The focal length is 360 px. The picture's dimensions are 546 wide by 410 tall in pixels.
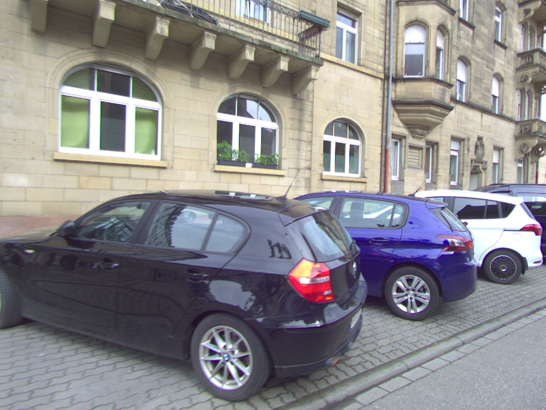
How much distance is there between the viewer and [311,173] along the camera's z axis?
10804mm

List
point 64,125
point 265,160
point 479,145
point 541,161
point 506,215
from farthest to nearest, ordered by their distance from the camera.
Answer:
point 541,161 > point 479,145 > point 265,160 > point 64,125 > point 506,215

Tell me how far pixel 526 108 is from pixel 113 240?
2423cm

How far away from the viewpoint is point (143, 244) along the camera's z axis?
3.00 m

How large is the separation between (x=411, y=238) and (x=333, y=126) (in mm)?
11357

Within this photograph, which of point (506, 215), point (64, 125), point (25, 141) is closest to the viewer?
point (506, 215)

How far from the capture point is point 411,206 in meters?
4.47

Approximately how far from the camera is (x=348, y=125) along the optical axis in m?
12.5

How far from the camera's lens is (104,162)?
7.65 meters

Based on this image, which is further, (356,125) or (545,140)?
(545,140)

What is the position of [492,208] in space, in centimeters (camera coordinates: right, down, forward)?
(464, 7, 744)

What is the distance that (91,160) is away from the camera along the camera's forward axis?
24.5 feet

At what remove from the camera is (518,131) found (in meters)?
19.6

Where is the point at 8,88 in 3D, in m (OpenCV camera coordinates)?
(-4.75, -2.01, 6.74)

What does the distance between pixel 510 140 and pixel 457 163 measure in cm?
489

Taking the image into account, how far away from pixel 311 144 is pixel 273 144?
3.73 ft

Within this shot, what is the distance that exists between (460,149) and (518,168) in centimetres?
592

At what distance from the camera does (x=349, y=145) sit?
12821mm

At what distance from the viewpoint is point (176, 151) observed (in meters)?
8.49

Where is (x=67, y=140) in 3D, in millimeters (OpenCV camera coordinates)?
(-4197, -1278, 7630)

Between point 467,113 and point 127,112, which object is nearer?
point 127,112

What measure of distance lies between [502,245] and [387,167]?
7365 millimetres

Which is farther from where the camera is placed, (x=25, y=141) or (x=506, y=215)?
(x=25, y=141)
